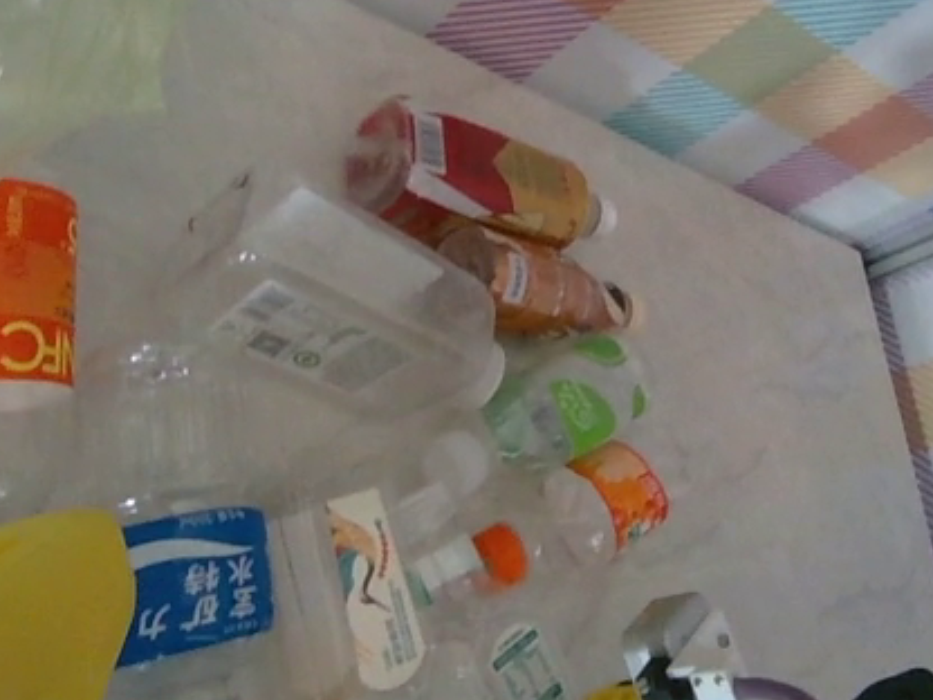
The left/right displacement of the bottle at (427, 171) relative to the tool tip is 7 centimeters left.
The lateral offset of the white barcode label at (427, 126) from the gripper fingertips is 7 centimeters left.
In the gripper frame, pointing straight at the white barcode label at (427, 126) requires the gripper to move down.
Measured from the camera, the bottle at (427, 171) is 47 centimeters away.
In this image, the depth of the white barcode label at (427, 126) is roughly 48 centimeters.
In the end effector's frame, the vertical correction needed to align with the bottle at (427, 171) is 11 centimeters down.
